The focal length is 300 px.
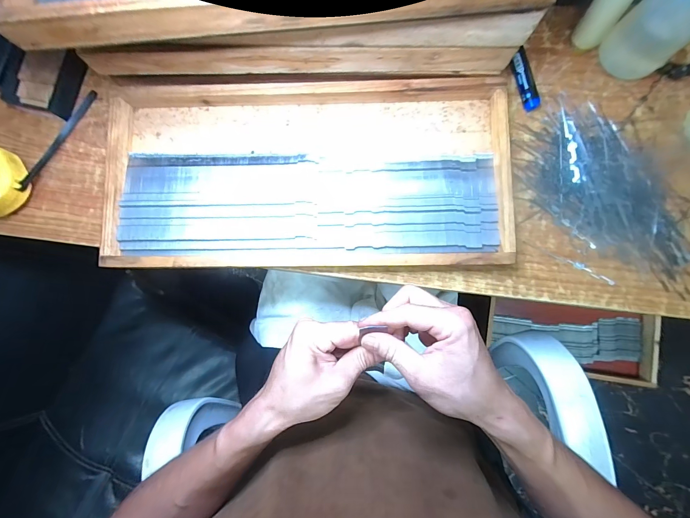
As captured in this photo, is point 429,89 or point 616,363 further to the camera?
point 616,363

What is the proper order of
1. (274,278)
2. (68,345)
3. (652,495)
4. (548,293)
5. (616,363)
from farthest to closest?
1. (652,495)
2. (616,363)
3. (68,345)
4. (274,278)
5. (548,293)

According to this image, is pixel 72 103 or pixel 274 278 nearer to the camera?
pixel 72 103

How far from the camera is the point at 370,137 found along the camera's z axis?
34.1 cm

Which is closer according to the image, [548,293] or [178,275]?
[548,293]

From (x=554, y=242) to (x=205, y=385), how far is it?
28.14 inches

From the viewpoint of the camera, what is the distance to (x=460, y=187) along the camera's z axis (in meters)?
0.33

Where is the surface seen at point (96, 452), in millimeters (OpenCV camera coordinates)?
(-538, 420, 654)

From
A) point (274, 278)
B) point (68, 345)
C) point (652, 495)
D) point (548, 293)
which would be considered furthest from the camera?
point (652, 495)

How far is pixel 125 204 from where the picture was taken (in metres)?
0.33

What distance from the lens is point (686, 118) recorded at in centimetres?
33.3

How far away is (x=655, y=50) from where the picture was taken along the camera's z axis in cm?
31.5

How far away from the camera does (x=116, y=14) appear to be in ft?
0.74

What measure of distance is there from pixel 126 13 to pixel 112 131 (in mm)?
144

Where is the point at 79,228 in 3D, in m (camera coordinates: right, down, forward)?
(-0.304, -0.034, 0.346)

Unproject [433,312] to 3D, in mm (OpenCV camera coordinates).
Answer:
(76, 46, 258)

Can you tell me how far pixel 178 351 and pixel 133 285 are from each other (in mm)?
191

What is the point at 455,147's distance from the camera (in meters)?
0.34

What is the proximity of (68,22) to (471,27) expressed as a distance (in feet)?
1.05

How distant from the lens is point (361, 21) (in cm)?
24.3

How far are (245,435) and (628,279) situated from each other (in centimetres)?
41.7

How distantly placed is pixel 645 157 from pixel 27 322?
109.6cm

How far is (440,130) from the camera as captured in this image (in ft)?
1.11
